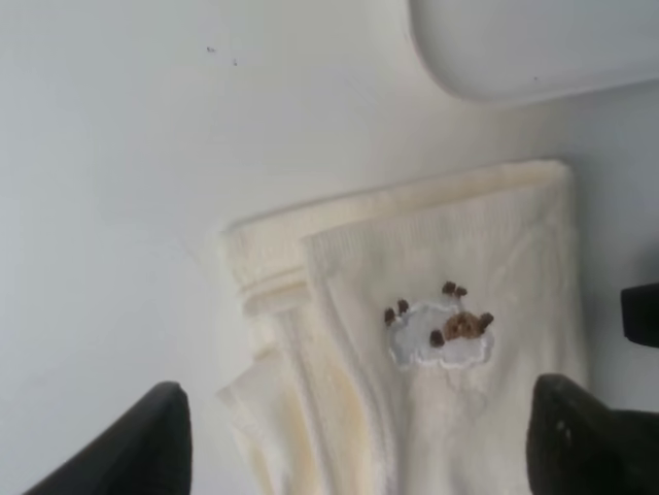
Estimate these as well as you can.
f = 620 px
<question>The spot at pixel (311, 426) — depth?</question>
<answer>About 25 centimeters.</answer>
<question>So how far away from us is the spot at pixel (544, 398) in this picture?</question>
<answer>About 11 centimeters.</answer>
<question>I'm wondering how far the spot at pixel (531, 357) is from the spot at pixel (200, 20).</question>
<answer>About 18 centimeters.</answer>
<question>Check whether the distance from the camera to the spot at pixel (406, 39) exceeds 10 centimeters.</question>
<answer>Yes.</answer>
